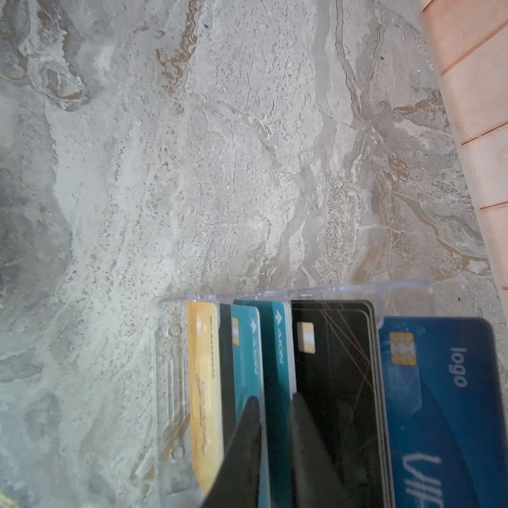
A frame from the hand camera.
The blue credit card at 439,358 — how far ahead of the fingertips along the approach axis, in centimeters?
0.9

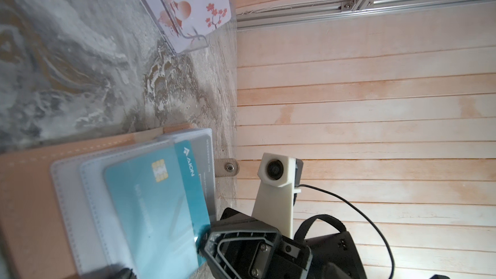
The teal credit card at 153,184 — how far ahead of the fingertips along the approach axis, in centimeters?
3.0

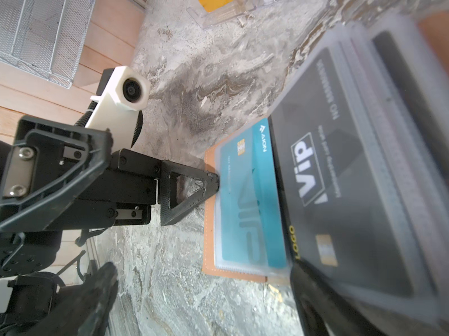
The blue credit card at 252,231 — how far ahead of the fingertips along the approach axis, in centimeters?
2.6

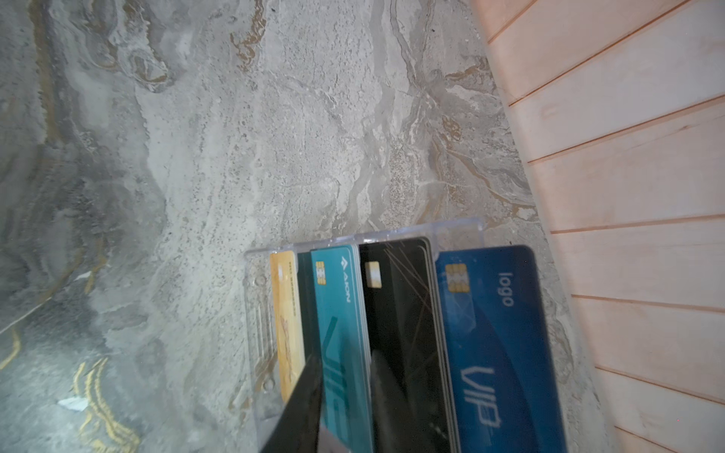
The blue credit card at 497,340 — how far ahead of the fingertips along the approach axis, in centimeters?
0.6

